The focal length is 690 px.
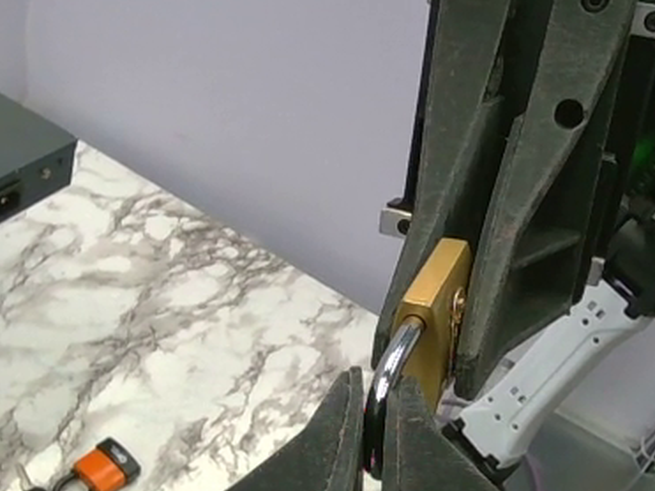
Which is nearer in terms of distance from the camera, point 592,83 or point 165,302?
point 592,83

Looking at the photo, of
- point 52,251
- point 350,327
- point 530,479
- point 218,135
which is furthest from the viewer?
point 218,135

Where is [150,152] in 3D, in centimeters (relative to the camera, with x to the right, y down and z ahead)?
(-25.3, -13.2, 105.7)

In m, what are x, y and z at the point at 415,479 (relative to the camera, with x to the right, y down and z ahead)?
(0.011, 0.030, 0.085)

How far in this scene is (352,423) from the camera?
11.1 centimetres

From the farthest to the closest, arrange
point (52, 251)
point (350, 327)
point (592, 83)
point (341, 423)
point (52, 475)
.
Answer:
point (350, 327) > point (52, 251) > point (52, 475) > point (592, 83) > point (341, 423)

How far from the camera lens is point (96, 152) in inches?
41.29

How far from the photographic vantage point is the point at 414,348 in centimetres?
15.1

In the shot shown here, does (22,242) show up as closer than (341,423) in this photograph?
No

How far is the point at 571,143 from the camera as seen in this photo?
0.595ft

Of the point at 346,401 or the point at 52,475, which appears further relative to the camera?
the point at 52,475

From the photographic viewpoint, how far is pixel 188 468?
2.273 ft

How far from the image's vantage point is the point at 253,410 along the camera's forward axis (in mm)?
772

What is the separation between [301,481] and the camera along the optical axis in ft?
0.284

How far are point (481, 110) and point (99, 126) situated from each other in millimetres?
969

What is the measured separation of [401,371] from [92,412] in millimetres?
626

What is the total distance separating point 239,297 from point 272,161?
0.650ft

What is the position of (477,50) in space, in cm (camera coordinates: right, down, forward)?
(4.3, -5.5, 19.7)

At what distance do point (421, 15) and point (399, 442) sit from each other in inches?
30.00

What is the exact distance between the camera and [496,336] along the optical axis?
0.575 ft

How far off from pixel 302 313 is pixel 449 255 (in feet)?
2.507

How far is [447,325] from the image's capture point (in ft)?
0.523

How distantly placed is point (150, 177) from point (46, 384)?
43.1 centimetres
